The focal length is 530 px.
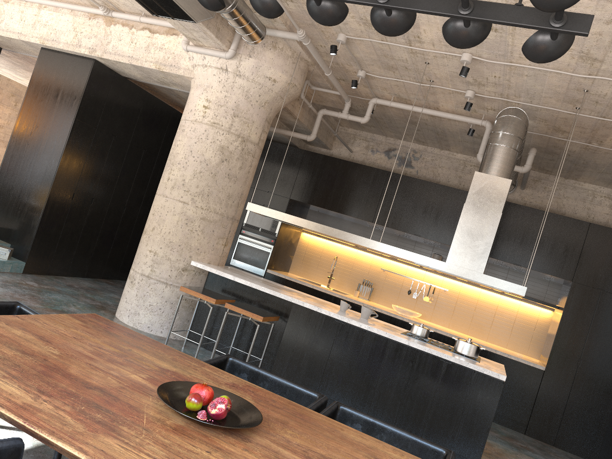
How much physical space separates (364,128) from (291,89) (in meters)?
3.09

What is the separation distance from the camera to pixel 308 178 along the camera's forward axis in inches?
342

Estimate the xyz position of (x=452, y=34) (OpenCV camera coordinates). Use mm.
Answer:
(582, -775, 2110)

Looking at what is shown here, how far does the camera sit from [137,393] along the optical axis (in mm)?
2090

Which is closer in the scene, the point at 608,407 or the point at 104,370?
the point at 104,370

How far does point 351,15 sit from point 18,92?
45.8 ft

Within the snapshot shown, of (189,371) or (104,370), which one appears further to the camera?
(189,371)

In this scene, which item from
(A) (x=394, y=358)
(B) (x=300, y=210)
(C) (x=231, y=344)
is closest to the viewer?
(A) (x=394, y=358)

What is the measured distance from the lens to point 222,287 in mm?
6246

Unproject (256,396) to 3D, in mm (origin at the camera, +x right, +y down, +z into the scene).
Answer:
(-239, 799, 2536)

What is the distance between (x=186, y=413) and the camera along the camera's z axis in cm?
204

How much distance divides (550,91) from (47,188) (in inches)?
245

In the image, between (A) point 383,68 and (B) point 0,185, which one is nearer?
(A) point 383,68

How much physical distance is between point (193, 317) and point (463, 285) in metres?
4.66

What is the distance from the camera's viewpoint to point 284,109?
7753mm

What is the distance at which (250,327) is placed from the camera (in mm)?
6064

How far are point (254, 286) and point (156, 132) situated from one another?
410 cm

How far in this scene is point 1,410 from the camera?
161cm

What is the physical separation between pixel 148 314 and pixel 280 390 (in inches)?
136

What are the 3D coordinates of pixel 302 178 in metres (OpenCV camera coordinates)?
(-0.05, -0.83, 8.72)

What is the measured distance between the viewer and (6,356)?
2.04 m

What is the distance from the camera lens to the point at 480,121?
6680mm

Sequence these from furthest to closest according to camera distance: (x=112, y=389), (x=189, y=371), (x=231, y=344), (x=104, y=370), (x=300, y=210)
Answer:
(x=300, y=210)
(x=231, y=344)
(x=189, y=371)
(x=104, y=370)
(x=112, y=389)
